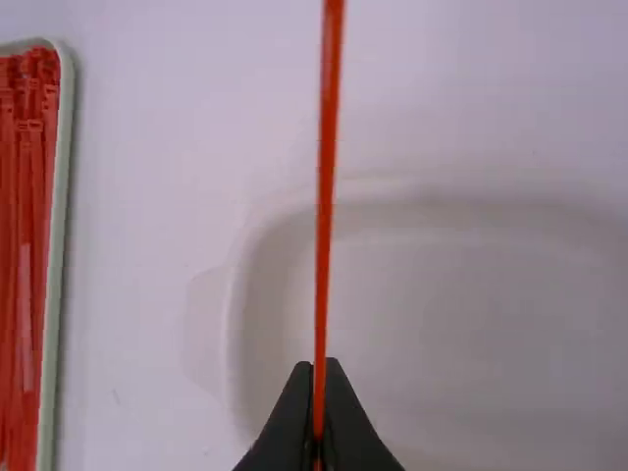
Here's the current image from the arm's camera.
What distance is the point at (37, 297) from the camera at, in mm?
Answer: About 272 mm.
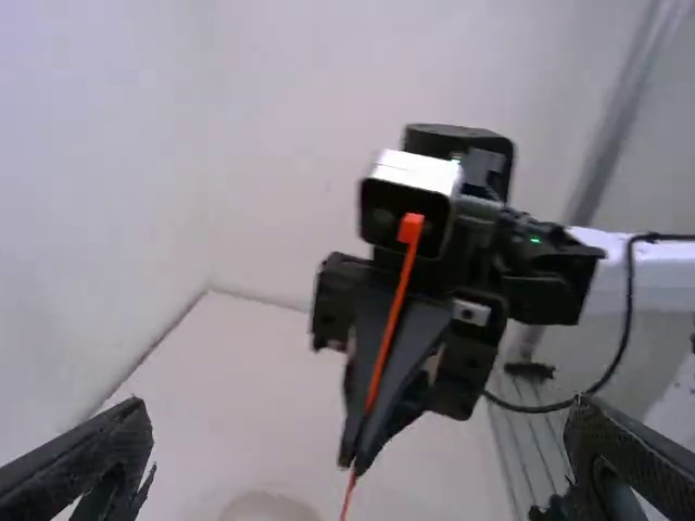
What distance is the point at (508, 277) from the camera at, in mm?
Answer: About 275 mm.
